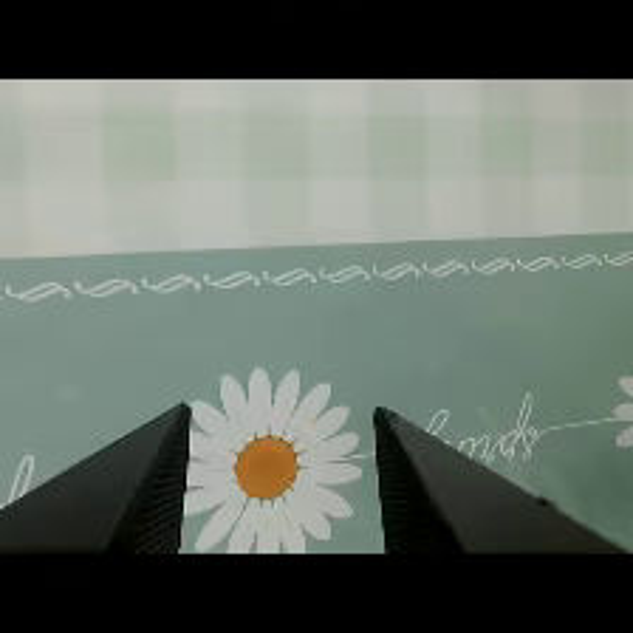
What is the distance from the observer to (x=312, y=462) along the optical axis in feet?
1.328

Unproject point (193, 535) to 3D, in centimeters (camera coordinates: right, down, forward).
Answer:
(-5.7, 11.8, 38.4)

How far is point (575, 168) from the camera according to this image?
17.90 inches

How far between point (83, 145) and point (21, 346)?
11.0cm

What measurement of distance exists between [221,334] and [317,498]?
11.5cm

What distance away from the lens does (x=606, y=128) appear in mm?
461

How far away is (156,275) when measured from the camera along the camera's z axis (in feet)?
1.225

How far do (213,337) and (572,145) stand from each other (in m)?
0.273

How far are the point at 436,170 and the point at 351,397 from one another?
0.494ft

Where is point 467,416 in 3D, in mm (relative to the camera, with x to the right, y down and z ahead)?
(111, 57, 436)

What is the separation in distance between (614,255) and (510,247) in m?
0.084

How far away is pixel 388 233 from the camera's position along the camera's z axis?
1.362 feet

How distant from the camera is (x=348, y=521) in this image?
1.356 ft

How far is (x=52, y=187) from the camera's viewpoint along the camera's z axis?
1.163 feet

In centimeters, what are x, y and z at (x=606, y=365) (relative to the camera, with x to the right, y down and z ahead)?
(21.5, 2.7, 46.8)

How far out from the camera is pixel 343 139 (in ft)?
1.325

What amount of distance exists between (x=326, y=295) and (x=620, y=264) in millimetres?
218

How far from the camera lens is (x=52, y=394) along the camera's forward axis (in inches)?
14.12
